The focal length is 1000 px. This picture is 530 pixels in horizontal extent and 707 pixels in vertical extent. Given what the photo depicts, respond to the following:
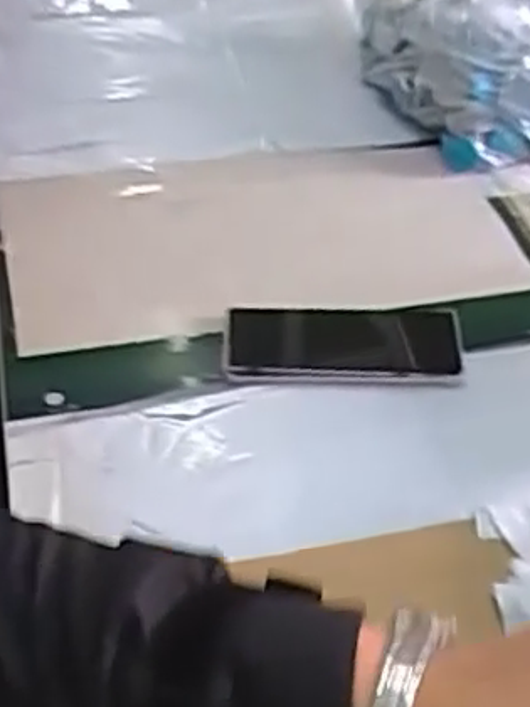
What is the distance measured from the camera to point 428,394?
2.183ft

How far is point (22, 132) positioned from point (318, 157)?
247 millimetres

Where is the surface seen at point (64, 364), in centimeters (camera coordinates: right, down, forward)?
(-13.1, 1.0, 69.0)

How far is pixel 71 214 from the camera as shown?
0.83 m

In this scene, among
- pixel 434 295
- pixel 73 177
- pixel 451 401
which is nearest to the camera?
pixel 451 401

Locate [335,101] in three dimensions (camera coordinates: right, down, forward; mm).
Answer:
(68, -225, 974)

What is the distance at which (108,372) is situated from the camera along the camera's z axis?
0.68 metres

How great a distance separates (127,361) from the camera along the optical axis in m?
0.69

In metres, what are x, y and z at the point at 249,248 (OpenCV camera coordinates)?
(-0.009, -0.074, 0.771)

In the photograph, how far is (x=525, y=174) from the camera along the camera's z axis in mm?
871

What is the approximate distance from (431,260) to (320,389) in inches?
6.51

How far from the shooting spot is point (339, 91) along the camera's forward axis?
3.235 feet

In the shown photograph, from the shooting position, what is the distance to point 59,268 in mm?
783

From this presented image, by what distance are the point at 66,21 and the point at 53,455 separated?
602mm

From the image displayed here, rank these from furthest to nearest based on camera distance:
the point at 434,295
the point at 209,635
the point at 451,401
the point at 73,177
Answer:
the point at 73,177 → the point at 434,295 → the point at 451,401 → the point at 209,635

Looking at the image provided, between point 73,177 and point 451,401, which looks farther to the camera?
point 73,177

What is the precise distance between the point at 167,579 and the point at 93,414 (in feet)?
1.07

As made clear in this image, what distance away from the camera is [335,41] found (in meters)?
1.03

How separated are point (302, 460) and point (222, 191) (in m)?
0.31

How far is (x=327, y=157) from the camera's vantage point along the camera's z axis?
90.2 cm

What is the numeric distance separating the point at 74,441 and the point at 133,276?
0.17m

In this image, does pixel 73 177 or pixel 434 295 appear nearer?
pixel 434 295
